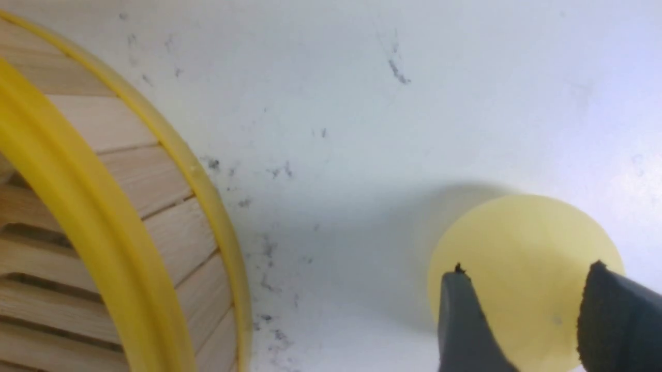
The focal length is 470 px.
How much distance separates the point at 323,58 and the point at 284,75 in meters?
0.01

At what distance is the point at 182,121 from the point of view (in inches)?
6.31

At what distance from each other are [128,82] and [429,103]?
0.10m

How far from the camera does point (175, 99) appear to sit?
0.16 metres

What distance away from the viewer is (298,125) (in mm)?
158

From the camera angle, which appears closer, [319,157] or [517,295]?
[517,295]

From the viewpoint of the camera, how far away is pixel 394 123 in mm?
156

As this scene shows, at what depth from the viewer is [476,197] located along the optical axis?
0.518 ft

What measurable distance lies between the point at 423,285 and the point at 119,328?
98mm

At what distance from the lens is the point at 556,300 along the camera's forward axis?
12.2 cm

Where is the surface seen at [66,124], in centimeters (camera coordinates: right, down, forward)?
(-6.4, -1.6, 11.0)

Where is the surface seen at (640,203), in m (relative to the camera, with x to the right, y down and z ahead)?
(0.098, 0.003, 0.155)

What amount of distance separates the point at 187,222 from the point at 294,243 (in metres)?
0.04

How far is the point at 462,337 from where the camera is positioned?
88 millimetres

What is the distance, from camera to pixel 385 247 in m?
0.16

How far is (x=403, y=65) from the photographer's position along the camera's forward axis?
0.15 m

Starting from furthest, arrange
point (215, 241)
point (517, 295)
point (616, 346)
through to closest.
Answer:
point (215, 241) > point (517, 295) > point (616, 346)

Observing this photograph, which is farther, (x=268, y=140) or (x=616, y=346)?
(x=268, y=140)

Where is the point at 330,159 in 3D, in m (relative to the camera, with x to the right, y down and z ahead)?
(-0.003, -0.012, 0.159)

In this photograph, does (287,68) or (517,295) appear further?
(287,68)

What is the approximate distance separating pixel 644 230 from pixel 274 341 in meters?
0.13

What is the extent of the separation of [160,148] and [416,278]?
0.10 meters

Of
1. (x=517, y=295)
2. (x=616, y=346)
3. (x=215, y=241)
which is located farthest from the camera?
(x=215, y=241)
